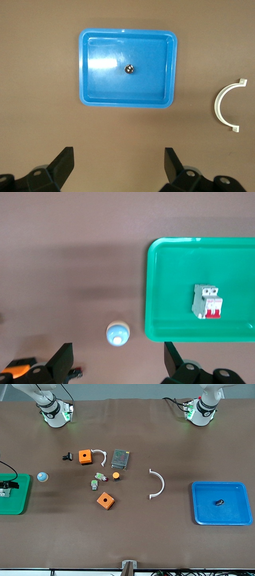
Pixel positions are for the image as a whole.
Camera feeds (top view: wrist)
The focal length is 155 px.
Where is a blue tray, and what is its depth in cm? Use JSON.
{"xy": [103, 80], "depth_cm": 56.5}
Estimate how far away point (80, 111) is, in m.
0.58
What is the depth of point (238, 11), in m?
0.53
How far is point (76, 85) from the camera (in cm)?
56.8
